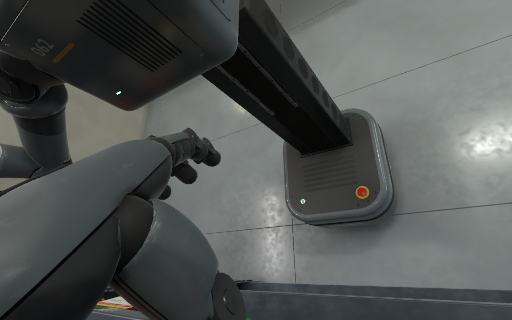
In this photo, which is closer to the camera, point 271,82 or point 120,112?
point 271,82

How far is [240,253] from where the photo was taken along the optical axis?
1.464 m

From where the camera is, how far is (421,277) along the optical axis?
3.196 feet

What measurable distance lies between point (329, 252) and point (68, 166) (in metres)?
1.251

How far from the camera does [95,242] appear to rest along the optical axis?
6.3 cm

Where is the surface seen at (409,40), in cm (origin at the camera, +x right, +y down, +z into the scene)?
(77.0, -59.9, 130.1)

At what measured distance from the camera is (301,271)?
123.6 centimetres

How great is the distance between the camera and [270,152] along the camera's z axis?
157.5cm

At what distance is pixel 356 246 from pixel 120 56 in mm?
1125

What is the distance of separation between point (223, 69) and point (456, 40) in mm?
1163

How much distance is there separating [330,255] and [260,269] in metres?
0.388

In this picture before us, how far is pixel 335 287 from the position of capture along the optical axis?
1.001 metres

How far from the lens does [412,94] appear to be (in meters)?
1.208

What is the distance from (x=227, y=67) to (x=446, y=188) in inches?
37.89

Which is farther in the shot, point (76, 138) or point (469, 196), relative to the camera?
point (76, 138)

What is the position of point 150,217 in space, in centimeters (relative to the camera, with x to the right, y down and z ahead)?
(-3.3, 1.8, 8.2)

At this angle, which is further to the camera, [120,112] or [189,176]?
[120,112]

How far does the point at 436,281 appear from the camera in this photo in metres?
0.946

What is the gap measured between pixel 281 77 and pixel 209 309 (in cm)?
65.8

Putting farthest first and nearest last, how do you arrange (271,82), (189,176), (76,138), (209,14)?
(76,138)
(271,82)
(209,14)
(189,176)

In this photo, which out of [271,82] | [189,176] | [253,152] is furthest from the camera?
[253,152]

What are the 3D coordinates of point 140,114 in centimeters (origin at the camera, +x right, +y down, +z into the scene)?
(-114.3, -45.0, 256.6)

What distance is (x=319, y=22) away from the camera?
169.0cm
